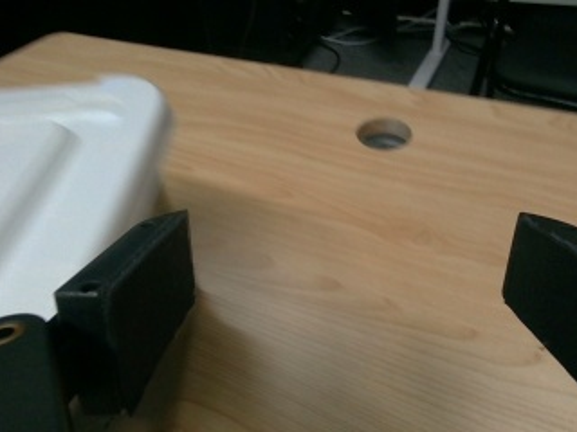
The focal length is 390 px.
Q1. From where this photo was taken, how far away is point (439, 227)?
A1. Close to 0.272 metres.

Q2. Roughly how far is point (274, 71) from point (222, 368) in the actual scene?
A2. approx 0.346 metres

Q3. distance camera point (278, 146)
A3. That's 0.358 metres.

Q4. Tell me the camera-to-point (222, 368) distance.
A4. 0.224 metres from the camera.

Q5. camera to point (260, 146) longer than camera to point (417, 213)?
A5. Yes.

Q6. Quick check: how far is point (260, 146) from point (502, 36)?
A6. approx 0.749 metres

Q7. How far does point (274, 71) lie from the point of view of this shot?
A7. Depth: 0.457 metres.

